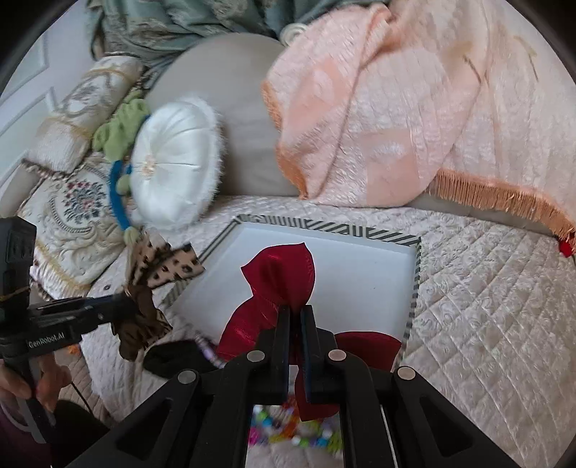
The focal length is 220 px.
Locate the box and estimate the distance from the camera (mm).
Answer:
[360, 273], 268 mm

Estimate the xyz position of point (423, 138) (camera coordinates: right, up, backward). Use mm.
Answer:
(187, 164, -239)

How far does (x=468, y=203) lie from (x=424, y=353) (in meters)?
0.242

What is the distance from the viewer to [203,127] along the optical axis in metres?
0.395

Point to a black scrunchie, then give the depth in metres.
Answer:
[173, 355], 0.202 metres

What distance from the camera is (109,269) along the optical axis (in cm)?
47.7

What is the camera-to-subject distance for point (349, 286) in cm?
25.9

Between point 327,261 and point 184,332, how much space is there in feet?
0.713

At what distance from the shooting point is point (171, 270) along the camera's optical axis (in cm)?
17.6

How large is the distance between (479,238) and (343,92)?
0.312 meters

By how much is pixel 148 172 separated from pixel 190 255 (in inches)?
16.86

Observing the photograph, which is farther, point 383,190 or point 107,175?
point 107,175

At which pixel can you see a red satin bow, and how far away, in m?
(280,273), 0.130 m

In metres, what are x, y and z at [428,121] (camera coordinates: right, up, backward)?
(0.188, 0.181, -0.217)

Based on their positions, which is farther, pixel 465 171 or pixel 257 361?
pixel 465 171

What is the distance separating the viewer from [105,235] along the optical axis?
47.6 cm

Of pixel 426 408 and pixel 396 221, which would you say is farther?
pixel 396 221

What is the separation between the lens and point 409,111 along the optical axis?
0.745 ft

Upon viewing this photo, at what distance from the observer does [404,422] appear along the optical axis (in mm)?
46

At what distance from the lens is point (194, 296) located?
31.2cm
